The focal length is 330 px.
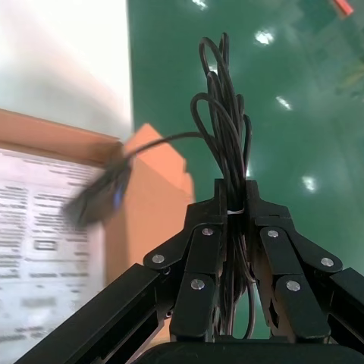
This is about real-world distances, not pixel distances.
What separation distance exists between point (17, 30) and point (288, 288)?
469mm

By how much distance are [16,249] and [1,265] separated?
18 millimetres

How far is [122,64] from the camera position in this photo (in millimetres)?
485

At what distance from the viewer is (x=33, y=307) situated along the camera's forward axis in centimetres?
29.9

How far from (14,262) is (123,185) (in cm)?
12.1

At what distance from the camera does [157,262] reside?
0.10 m

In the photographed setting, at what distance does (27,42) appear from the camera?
429 millimetres

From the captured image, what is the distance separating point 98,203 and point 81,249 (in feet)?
0.16

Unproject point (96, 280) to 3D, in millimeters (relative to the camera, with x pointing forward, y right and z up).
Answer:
(330, -82, -96)

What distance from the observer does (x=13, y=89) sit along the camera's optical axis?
393 millimetres

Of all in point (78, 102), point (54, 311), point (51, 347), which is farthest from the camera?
point (78, 102)

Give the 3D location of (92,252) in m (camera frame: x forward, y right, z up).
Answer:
(0.339, -0.088, -0.070)

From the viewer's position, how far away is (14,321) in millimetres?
288

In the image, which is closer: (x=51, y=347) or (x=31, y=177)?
(x=51, y=347)

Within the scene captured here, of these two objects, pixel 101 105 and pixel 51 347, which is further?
pixel 101 105

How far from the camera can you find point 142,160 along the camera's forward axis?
390mm

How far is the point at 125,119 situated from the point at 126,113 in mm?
11

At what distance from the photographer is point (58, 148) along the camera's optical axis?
0.36 metres

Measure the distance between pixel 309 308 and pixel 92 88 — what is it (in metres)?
0.42

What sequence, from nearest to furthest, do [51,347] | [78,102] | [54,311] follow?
[51,347] → [54,311] → [78,102]

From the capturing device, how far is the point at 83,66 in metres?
0.45

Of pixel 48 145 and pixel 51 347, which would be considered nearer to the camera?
pixel 51 347

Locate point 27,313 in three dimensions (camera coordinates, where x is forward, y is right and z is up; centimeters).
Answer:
(29.6, -13.1, -11.3)
